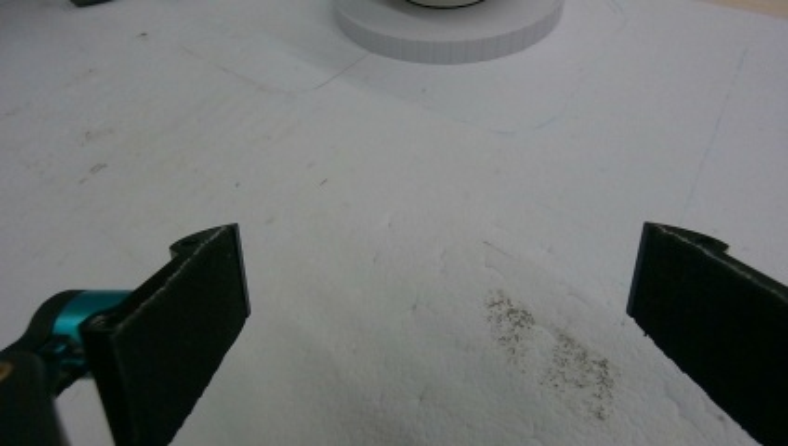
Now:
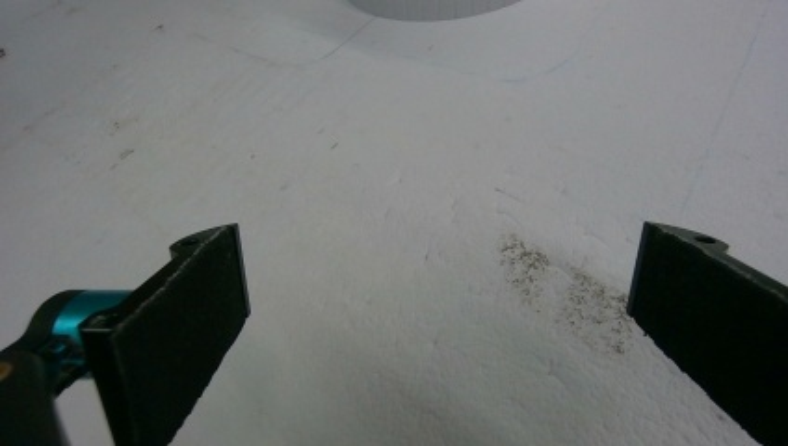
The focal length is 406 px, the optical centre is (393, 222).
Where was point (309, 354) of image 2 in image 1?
[289, 404]
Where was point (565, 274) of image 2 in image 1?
[550, 334]
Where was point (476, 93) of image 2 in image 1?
[467, 142]
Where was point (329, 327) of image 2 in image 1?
[312, 377]
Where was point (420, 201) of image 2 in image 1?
[410, 248]
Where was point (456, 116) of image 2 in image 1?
[447, 163]
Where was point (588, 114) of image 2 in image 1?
[573, 174]
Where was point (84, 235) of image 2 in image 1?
[43, 254]
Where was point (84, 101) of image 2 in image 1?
[53, 105]
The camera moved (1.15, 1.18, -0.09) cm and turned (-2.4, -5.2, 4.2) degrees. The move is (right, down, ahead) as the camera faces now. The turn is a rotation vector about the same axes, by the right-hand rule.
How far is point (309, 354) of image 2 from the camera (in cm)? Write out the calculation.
Same point in image 1: (289, 404)
Lens distortion: small
Corrected for the turn = (289, 404) rotated by (2.4, 5.2, -4.2) degrees = (341, 387)
Shift in y = 387 - 354 = 33 px
Pixels from centre = 387 - 222 = 165 px
Depth = (focal length * move down - pixels from centre * move ahead) / shift = (406 * 1.18 - 165 * (-0.09)) / 33 = (479.08 - (-14.85)) / 33 = 493.93 / 33 = 15.0 cm
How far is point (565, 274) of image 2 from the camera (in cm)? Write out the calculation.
Same point in image 1: (550, 334)
Lens distortion: small
Corrected for the turn = (550, 334) rotated by (2.4, 5.2, -4.2) degrees = (600, 307)
Shift in x = 600 - 565 = 35 px
Pixels from centre = 600 - 393 = 207 px
Depth = (focal length * move right - pixels from centre * move ahead) / shift = (406 * 1.15 - 207 * (-0.09)) / 35 = (466.9 - (-18.63)) / 35 = 485.53 / 35 = 13.9 cm
